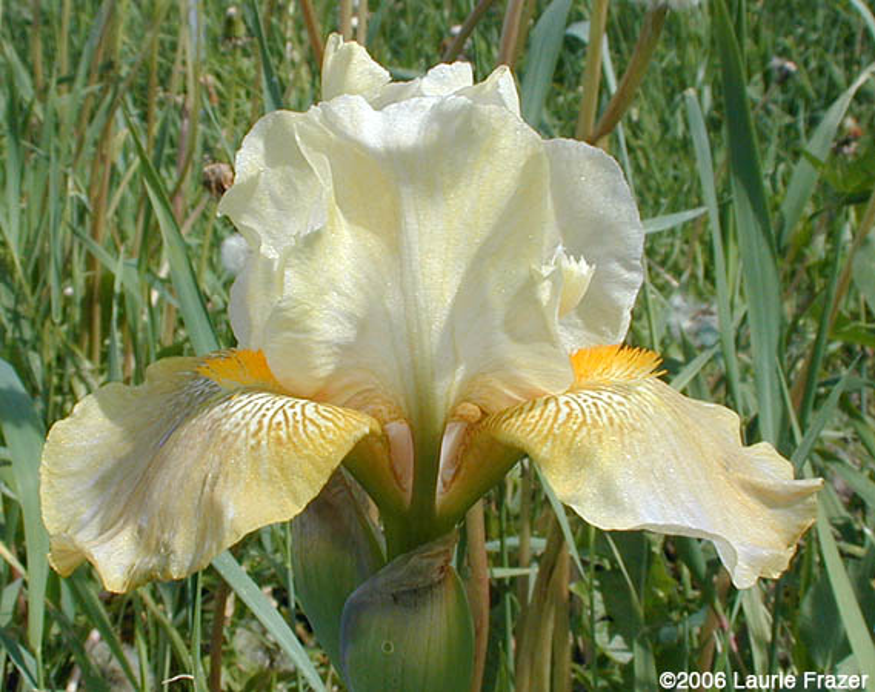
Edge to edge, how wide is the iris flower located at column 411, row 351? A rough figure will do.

9 cm

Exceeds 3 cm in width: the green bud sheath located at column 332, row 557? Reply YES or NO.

NO

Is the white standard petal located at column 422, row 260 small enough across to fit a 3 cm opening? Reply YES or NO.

NO

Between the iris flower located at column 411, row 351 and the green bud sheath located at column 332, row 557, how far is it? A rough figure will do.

3 cm

